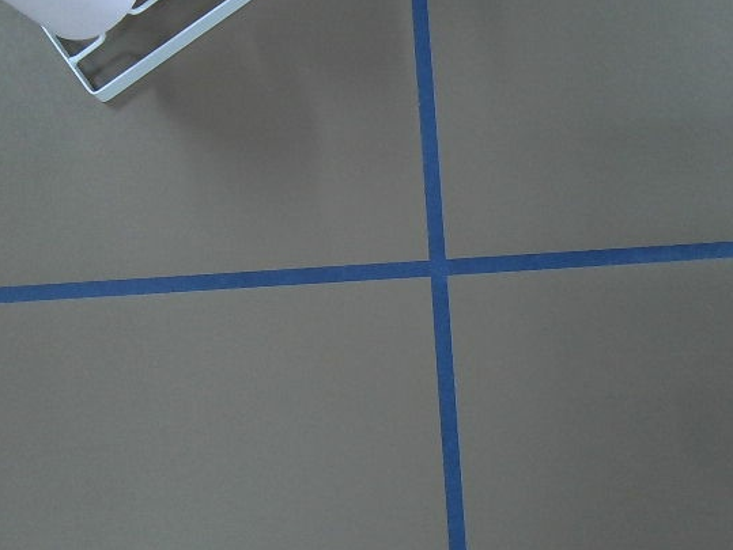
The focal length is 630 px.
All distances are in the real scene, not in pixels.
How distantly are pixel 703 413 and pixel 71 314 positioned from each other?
38.6cm

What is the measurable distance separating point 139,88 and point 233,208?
0.099m

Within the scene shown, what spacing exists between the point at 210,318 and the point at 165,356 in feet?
0.118

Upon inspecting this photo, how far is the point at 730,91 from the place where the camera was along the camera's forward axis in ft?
1.260

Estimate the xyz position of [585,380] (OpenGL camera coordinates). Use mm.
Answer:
(130, -63, -375)

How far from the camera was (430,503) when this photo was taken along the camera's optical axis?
37.4 centimetres

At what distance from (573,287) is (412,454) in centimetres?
13.9

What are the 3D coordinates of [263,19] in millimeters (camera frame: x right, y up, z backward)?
(-65, 162, -401)

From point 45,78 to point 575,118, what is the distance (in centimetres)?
33.6

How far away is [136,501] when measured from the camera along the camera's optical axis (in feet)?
1.254

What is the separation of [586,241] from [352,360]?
0.158 meters

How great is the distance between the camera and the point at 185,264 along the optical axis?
0.391m

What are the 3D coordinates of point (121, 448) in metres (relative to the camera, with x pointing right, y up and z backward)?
(-0.149, -0.106, -0.385)

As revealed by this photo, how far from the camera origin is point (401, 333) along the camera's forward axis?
0.382 m

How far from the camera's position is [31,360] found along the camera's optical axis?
39.1 cm

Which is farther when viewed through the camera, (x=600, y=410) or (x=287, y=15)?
(x=287, y=15)

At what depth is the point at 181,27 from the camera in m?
0.401

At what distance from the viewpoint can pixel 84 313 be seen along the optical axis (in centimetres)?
39.2

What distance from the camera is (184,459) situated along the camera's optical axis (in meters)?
0.383
